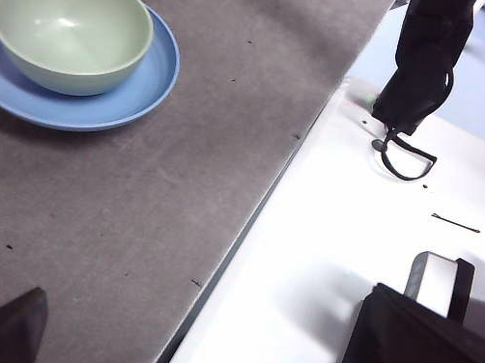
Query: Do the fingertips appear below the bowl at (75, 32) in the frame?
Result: yes
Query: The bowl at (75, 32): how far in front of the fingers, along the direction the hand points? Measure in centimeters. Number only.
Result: 38.8
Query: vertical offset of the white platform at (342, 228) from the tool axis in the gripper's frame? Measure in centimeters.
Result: down by 12.0
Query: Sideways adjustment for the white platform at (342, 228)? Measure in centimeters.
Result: right by 13.3
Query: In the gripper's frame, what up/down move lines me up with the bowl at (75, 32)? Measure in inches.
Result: up by 2.6
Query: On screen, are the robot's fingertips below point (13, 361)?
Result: no
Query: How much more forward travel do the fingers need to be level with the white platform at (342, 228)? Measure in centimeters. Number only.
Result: 30.2
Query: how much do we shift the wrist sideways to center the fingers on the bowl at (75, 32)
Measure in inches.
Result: left by 5.6
